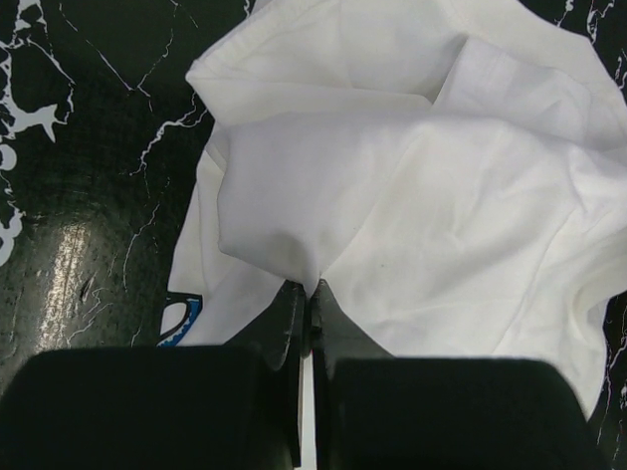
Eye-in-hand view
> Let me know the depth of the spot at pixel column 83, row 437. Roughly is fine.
3 centimeters
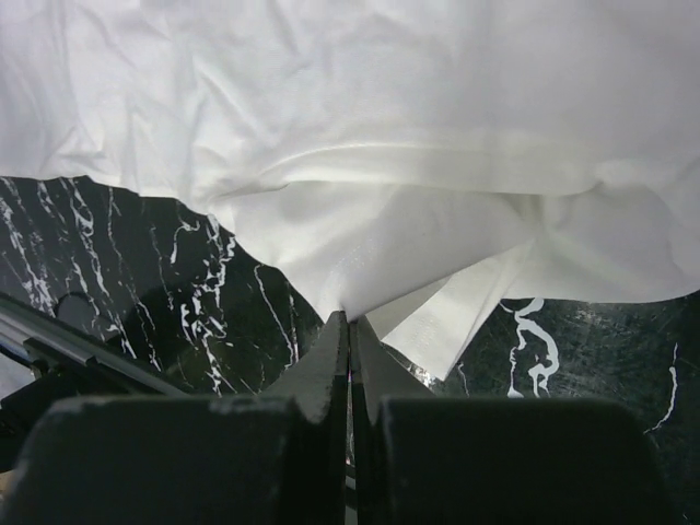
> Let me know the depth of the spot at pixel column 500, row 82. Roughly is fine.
14 centimeters
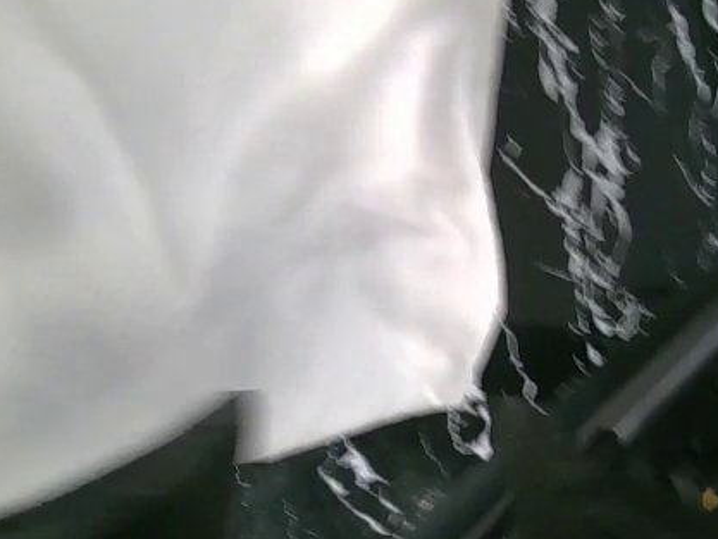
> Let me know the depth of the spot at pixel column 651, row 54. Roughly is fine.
36 centimeters
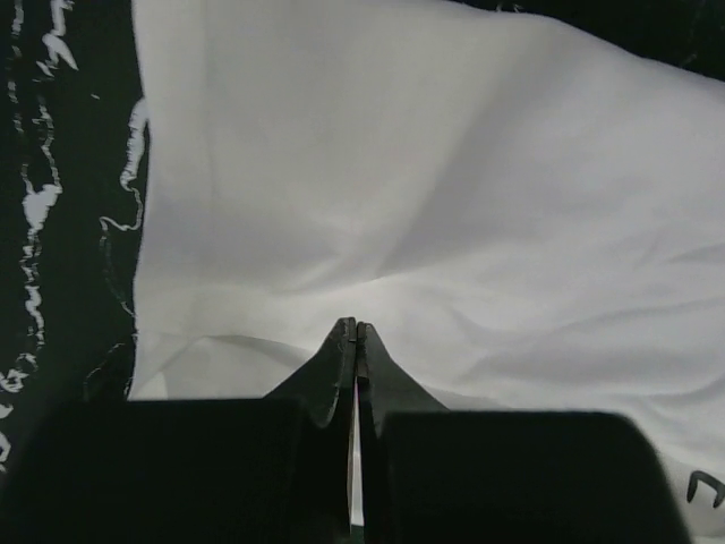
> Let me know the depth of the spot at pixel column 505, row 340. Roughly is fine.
19 centimeters
